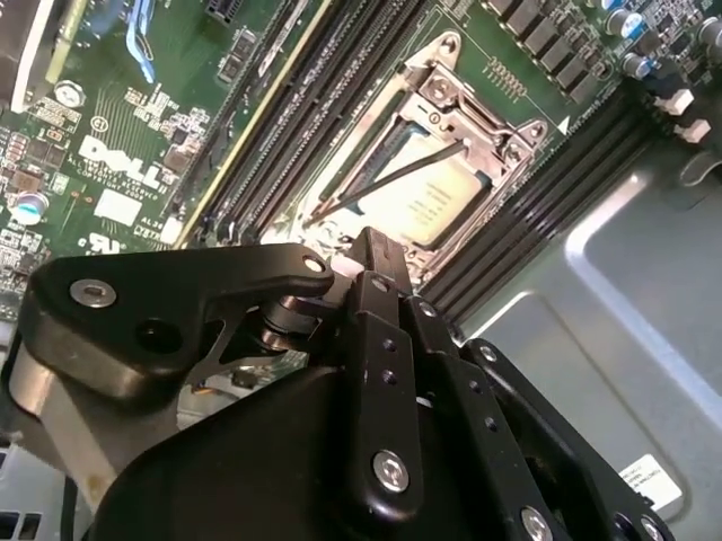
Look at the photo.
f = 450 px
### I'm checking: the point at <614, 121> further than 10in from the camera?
nope

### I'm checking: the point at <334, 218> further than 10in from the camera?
nope

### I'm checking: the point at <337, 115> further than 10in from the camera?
nope

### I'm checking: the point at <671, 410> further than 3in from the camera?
yep

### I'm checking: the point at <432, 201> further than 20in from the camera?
nope

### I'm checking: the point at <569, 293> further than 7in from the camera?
yep

